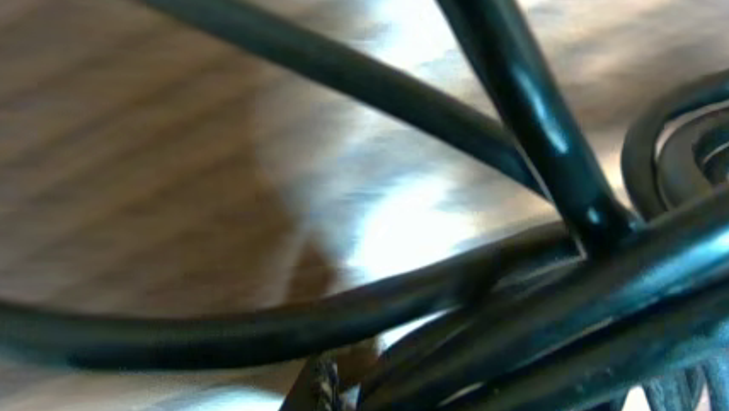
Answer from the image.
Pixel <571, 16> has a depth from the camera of 8.7 cm.
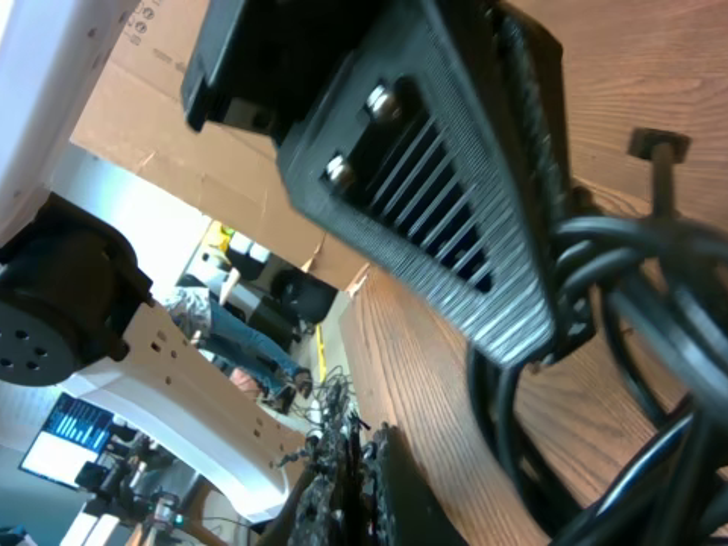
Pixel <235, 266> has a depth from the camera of 149.9 cm.
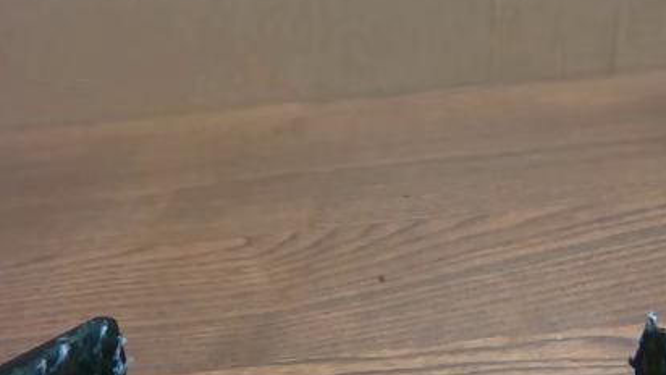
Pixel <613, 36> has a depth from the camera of 56.9 cm.
